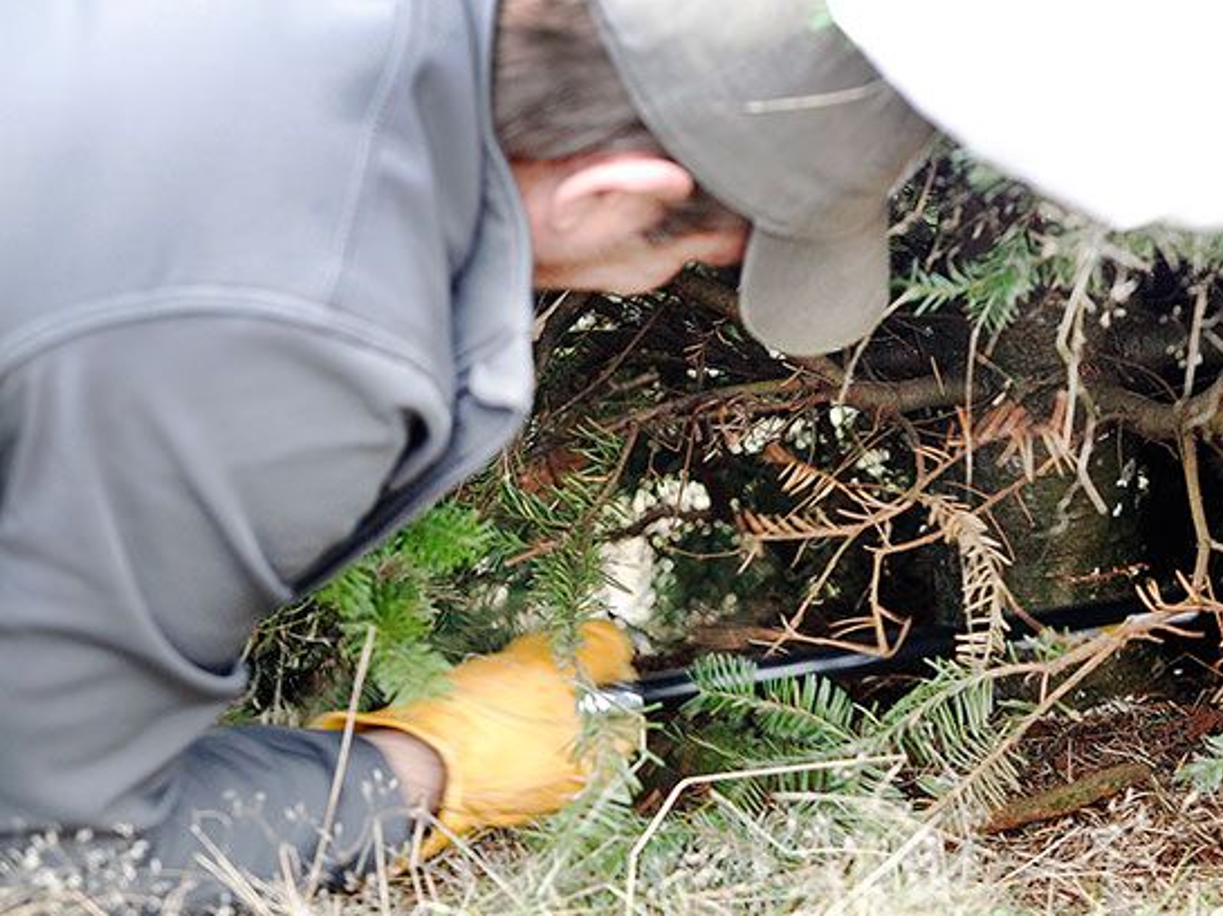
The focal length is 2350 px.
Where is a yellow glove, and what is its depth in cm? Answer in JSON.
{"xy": [508, 728], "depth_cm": 121.7}
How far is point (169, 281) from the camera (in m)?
0.967
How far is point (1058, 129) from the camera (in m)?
0.994
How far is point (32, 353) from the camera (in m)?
0.967
